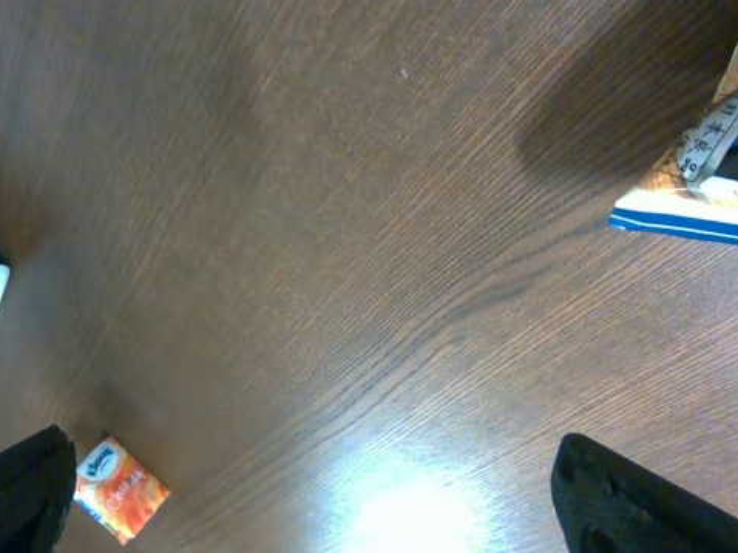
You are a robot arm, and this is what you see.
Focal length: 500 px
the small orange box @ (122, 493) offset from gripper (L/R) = left by 17cm
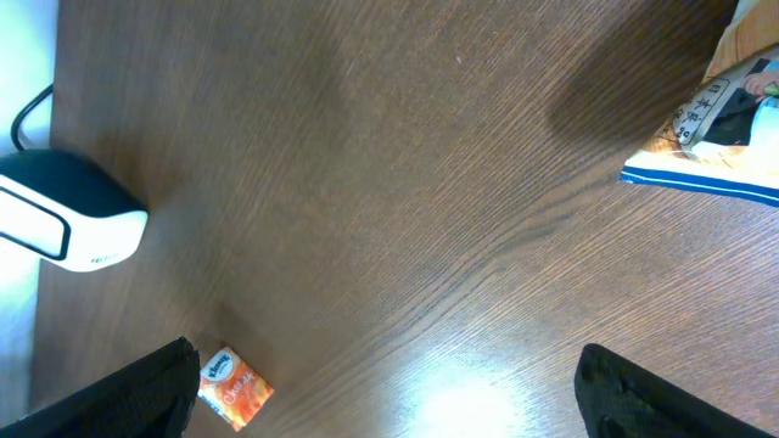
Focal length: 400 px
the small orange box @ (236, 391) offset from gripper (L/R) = left by 17cm
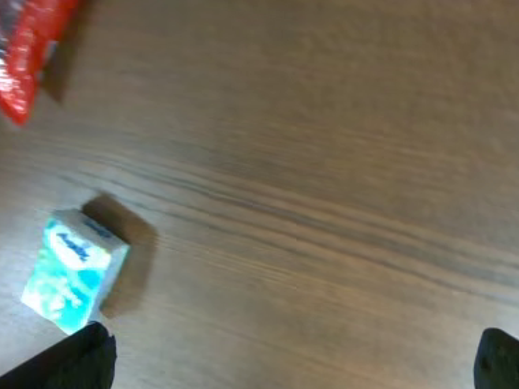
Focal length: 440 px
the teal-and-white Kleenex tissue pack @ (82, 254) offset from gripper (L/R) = left by 14cm
